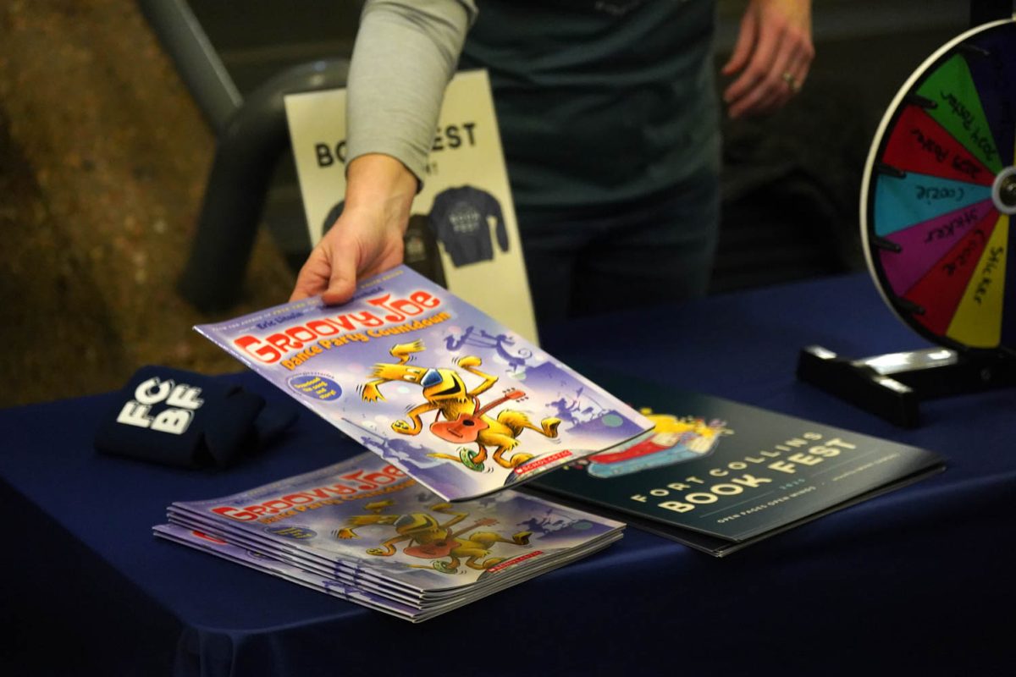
> I'm wondering how far the groovy joe book seen at (431,383) is from the point at (47,500). I need it in metres. Reply in plain English.
The Euclidean distance from the point at (47,500) to the groovy joe book seen at (431,383) measures 0.29 metres.
> Measure the point at (590,130) to the white sign seen at (444,202), straight line. I need it in metres. Reply in plain English.
Measured in 3D, the distance from the point at (590,130) to the white sign seen at (444,202) is 0.18 metres.
> Looking from the camera, how much further away is the white sign seen at (444,202) than the groovy joe book seen at (431,383)? I need it in metres. Reply in plain English.
Compared with the groovy joe book seen at (431,383), the white sign seen at (444,202) is farther from the lens by 0.42 metres.
> Order the point at (47,500) and the point at (590,130) by distance to the camera: which is closest? Reply in plain English.
Weighing the point at (47,500) against the point at (590,130) for camera distance, the nearer is the point at (47,500).
